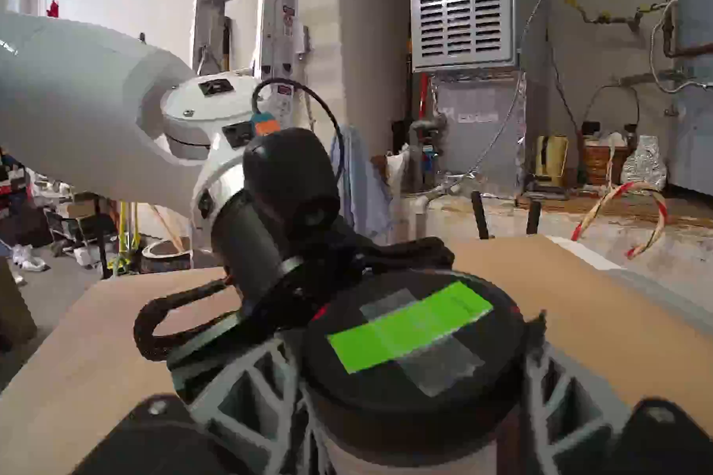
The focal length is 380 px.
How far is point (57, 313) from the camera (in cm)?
184.3
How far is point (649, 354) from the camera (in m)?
0.224
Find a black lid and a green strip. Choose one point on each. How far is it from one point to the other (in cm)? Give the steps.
Black lid: pixel (375, 407), depth ~ 8.8 cm
Green strip: pixel (414, 326), depth ~ 11.0 cm
Difference in the image plane ~ 1.7 cm
Depth difference = 11.0 - 8.8 = 2.2 cm
Straight-line distance = sqrt(difference in the image plane**2 + depth difference**2) = sqrt(1.7**2 + 2.2**2) = 2.8 cm
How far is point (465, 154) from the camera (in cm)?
147.4
